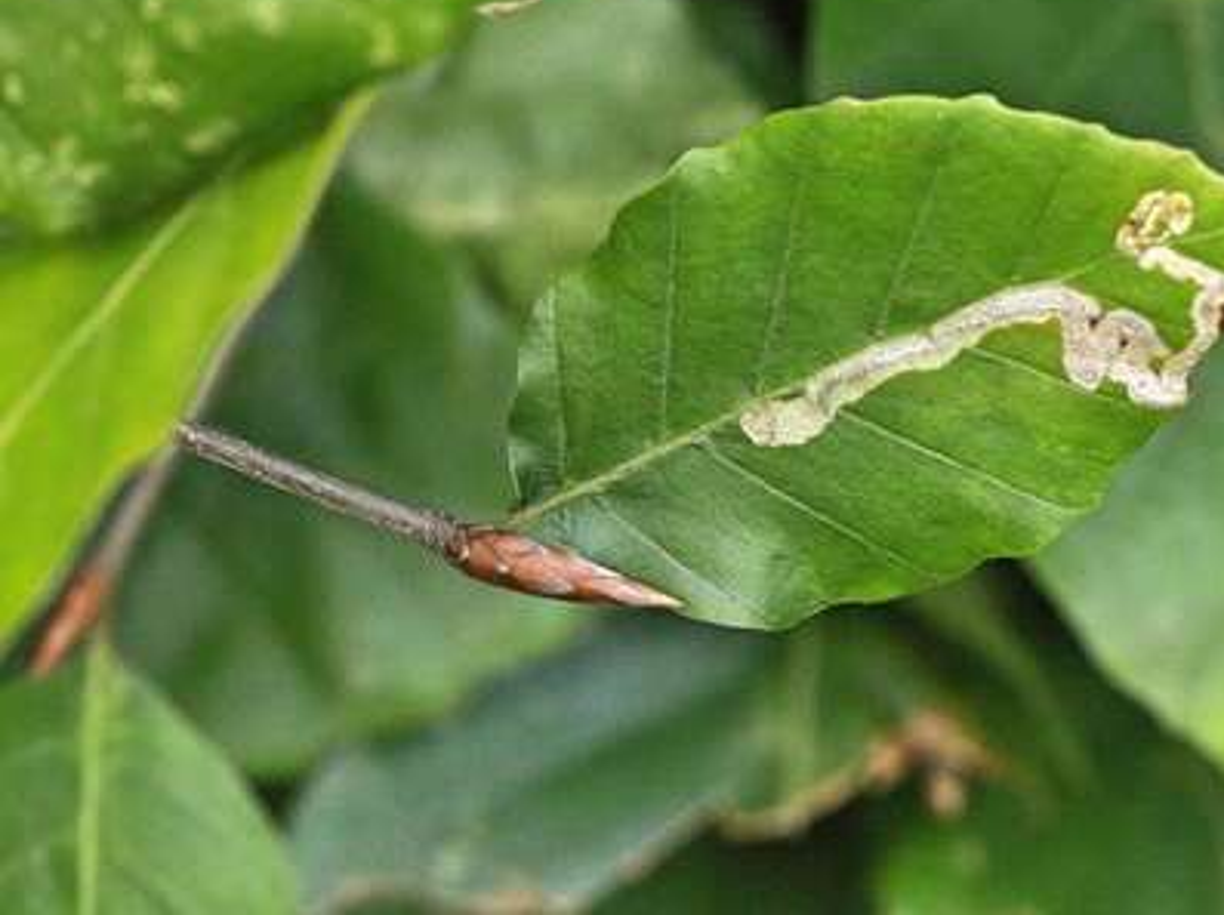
What's the camera depth reading for the winding leaf mine trail seen at (1037, 303)?
(A) 0.537 m (B) 0.301 m (C) 0.169 m (D) 0.095 m
Answer: B
Need depth of point (263, 389) from the camera.
(A) 1.157 m (B) 0.285 m (C) 0.454 m (D) 0.725 m
Answer: C
In the actual world, the brown bud scale seen at (544, 571) is how far from the leaf midrib seen at (787, 389)?
Answer: 0.025 m
Let me know the depth of the leaf with insect damage seen at (870, 352).
(A) 0.307 m (B) 0.176 m
Answer: A
Measure the straight-line distance from the leaf with insect damage seen at (870, 352) to point (633, 374).
Answer: 0.020 m
Please estimate how far point (263, 389) lies from the winding leaf mine trail seen at (1037, 303).
(A) 0.293 m (B) 0.103 m (C) 0.174 m (D) 0.061 m
Answer: C
Is the leaf midrib seen at (787, 389) less than 0.7 m away from where the picture was taken?
(A) No (B) Yes
Answer: B
